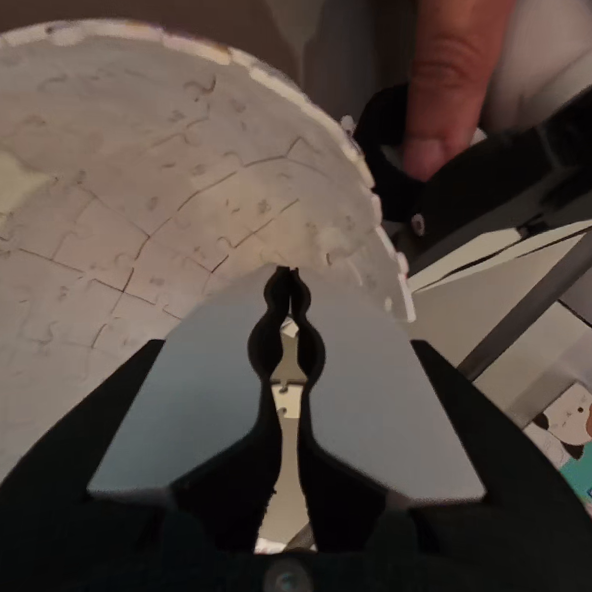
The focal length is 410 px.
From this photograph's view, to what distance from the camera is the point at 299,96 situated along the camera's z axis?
79mm

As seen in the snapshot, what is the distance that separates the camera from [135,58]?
0.253ft

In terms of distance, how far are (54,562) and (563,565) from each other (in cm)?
6.8

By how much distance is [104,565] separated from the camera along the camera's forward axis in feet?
0.174

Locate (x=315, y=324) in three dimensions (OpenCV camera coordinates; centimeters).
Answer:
(0.5, 0.7, 9.9)

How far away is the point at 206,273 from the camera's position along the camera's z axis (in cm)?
17.3

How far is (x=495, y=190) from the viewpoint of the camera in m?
0.086

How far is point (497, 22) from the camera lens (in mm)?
96

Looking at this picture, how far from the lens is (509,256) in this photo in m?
0.153

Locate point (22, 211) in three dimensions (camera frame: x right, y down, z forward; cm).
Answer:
(-7.6, -2.3, 11.4)

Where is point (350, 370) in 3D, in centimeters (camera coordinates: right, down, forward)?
(1.1, 1.6, 8.6)

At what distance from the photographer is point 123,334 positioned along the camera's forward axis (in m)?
0.163

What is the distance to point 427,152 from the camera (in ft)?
0.370
